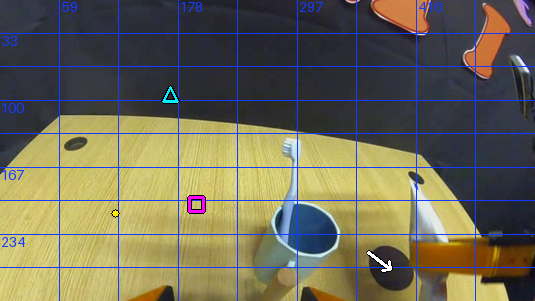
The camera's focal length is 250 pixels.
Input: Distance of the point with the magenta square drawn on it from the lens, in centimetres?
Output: 36.3
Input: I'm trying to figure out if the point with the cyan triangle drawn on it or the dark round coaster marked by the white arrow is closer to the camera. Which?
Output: dark round coaster marked by the white arrow
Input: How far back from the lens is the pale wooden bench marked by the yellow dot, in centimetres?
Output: 30.3
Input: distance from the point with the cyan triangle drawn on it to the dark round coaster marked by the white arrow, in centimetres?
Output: 61.1
